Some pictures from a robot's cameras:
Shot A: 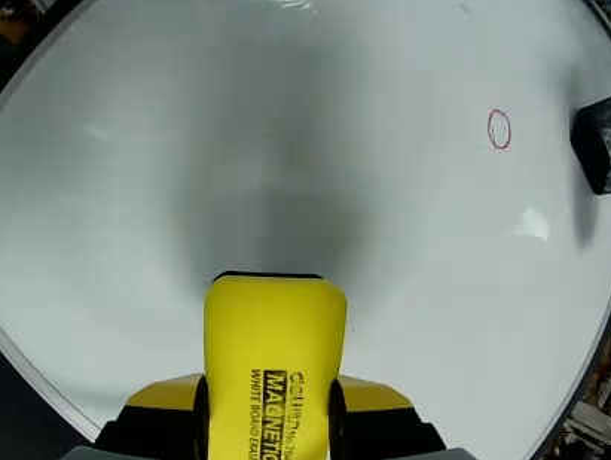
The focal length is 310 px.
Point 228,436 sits 8.7 centimetres from the camera.
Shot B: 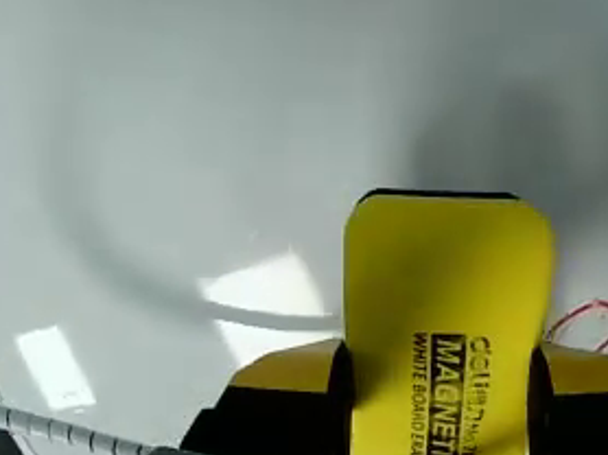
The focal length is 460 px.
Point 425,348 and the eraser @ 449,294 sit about 1.3 centimetres from each other.
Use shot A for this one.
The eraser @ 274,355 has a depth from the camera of 9.1 centimetres.
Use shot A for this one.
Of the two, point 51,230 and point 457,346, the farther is point 457,346.
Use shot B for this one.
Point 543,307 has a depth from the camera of 8.9 centimetres.
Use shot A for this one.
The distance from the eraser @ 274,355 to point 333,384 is 2.3 centimetres.
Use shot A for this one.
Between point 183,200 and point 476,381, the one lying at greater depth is point 476,381.
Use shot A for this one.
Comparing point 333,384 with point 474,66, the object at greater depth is point 474,66.
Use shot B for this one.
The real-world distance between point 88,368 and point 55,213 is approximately 7.9 centimetres.
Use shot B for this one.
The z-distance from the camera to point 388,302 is 9.7 centimetres.
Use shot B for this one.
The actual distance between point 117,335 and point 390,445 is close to 15.1 centimetres.
